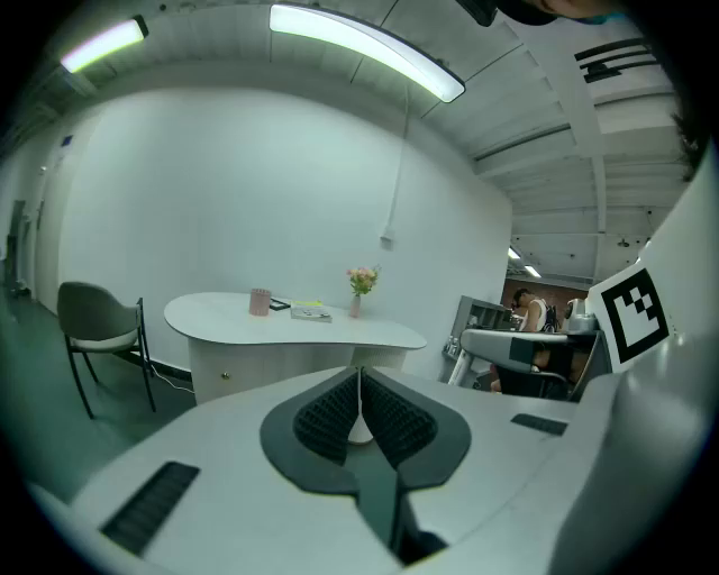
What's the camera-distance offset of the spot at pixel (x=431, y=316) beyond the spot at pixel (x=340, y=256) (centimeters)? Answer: 37
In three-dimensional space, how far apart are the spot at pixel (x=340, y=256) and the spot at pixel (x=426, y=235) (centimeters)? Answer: 76
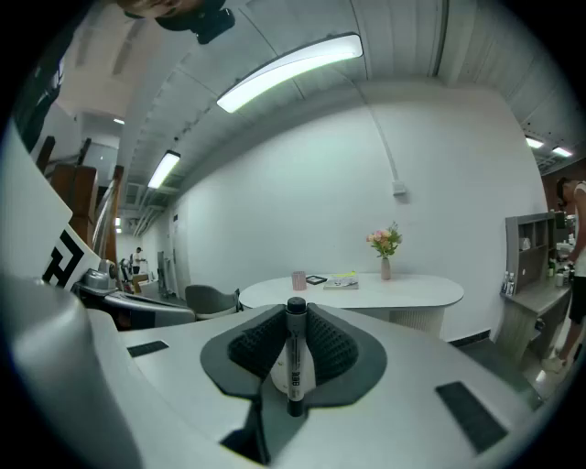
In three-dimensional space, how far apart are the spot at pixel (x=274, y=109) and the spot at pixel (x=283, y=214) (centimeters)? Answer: 140
